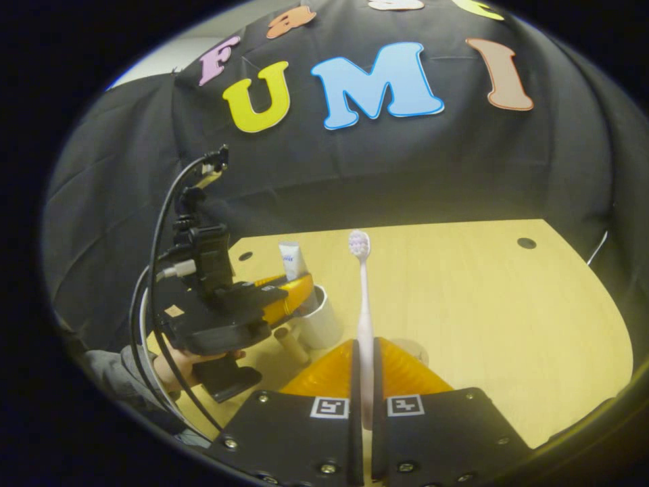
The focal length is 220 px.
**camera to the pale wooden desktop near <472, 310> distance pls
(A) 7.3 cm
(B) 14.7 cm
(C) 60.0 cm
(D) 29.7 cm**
(D) 29.7 cm

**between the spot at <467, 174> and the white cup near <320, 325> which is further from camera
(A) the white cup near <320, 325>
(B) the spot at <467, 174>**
(B) the spot at <467, 174>

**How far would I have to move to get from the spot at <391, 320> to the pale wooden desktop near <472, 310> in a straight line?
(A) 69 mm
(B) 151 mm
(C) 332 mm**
(B) 151 mm

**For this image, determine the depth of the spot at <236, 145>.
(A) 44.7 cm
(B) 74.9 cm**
(B) 74.9 cm

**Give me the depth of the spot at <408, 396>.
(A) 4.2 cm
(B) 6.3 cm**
(B) 6.3 cm

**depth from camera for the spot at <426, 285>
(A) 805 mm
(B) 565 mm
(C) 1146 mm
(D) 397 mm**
(D) 397 mm

